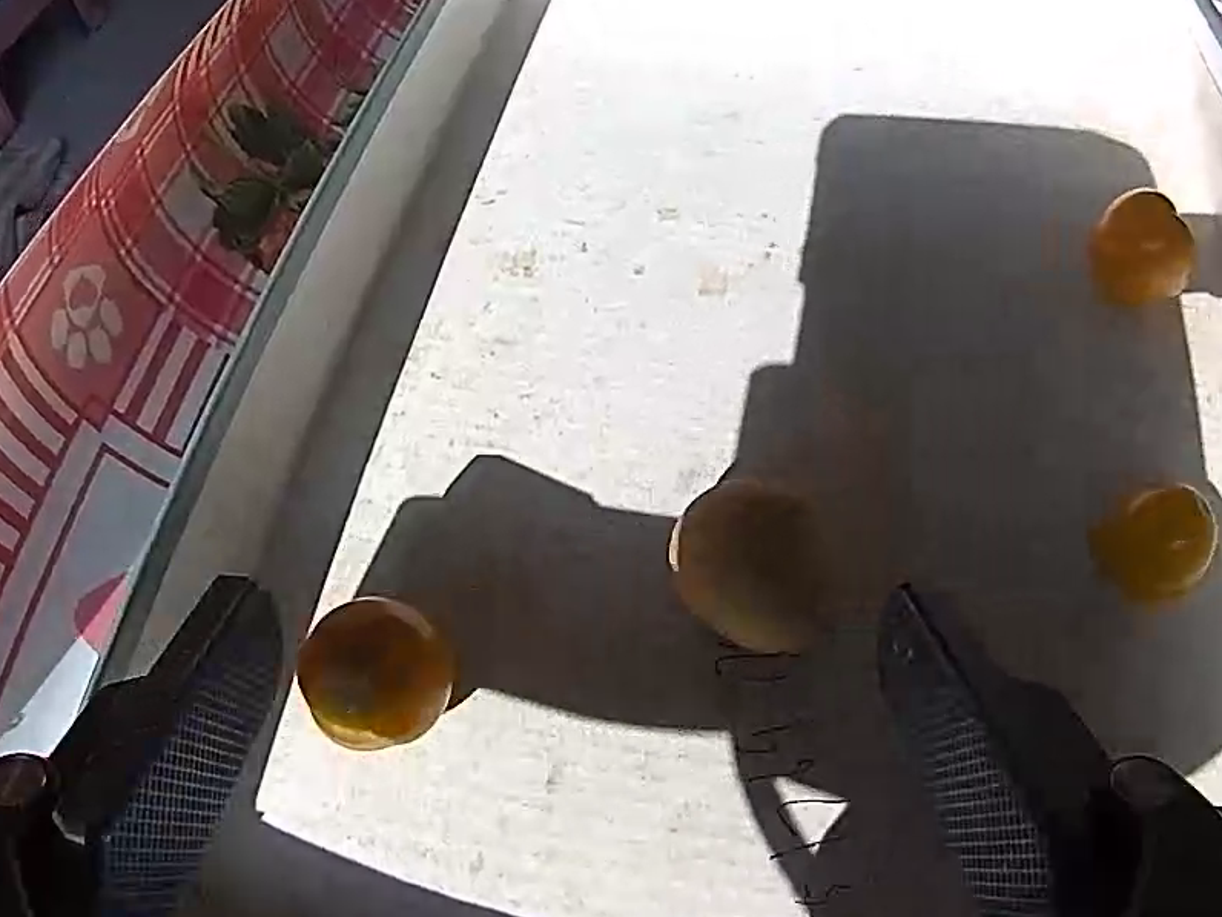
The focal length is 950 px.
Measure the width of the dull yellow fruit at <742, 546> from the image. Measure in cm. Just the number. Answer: 2.2
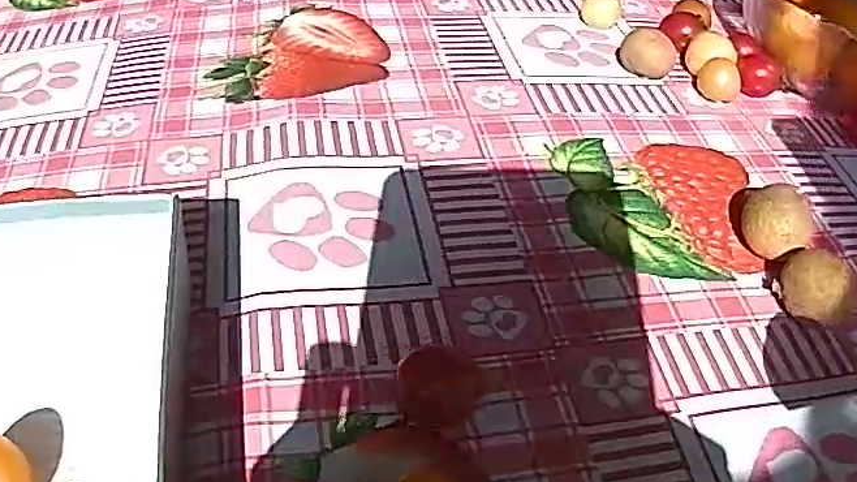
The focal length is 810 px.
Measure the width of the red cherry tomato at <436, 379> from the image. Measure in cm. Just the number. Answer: 2.2
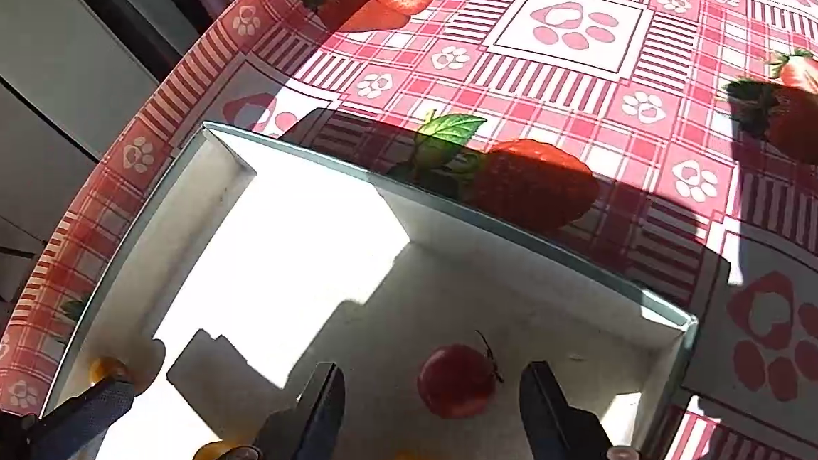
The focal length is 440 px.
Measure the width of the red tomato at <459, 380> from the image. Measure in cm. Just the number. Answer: 2.4
